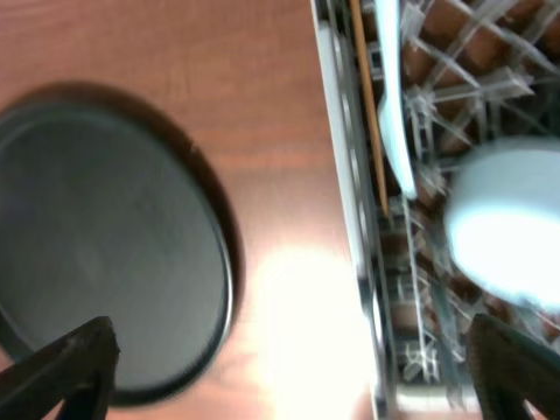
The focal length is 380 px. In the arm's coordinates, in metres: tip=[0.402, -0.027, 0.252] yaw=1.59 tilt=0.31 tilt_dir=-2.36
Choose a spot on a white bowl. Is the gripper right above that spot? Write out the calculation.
White bowl: at (555, 221)
Spot straight below the gripper: (345, 213)
Error right in the image ≈ 0.114 m
Error up in the image ≈ 0.007 m (as if seen from straight overhead; perspective puts the point's pixel below the landing spot)
Image right, in the arm's axes = (cos(yaw), sin(yaw)) = (cos(1.59), sin(1.59)) = (-0.019, 1.000)
Image up, in the arm's axes = (-sin(yaw), cos(yaw)) = (-1.000, -0.019)
Move = error right × image right + error up × image up = 0.114 × (-0.019, 1.000) + 0.007 × (-1.000, -0.019) = (-0.009, 0.114) m
New position = tip + move = (0.402, -0.027) + (-0.009, 0.114) = (0.393, 0.087) m
Length of the move = √((-0.009)² + 0.114²) = 0.114 m
Lined up (within 0.02 m)? 0.114 ≥ 0.02, so no
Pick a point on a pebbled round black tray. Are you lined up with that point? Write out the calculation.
Pebbled round black tray: at (89, 238)
Spot straight below the gripper: (345, 213)
Error right in the image ≈ -0.293 m
Error up in the image ≈ -0.068 m
Image right, in the arm's axes = (cos(yaw), sin(yaw)) = (cos(1.59), sin(1.59)) = (-0.019, 1.000)
Image up, in the arm's axes = (-sin(yaw), cos(yaw)) = (-1.000, -0.019)
Move = error right × image right + error up × image up = -0.293 × (-0.019, 1.000) + (-0.068) × (-1.000, -0.019) = (0.074, -0.292) m
New position = tip + move = (0.402, -0.027) + (0.074, -0.292) = (0.476, -0.319) m
Length of the move = √(0.074² + (-0.292)²) = 0.301 m
Lined up (within 0.02 m)? 0.301 ≥ 0.02, so no
